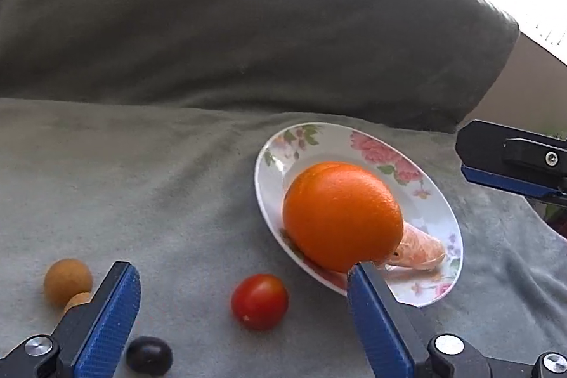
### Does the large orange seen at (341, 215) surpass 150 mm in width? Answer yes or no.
No.

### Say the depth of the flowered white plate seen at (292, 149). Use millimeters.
Roughly 306 mm.

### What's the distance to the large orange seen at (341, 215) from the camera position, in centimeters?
Roughly 20.6 cm.

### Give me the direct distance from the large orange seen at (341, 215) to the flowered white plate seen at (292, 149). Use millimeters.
109 mm

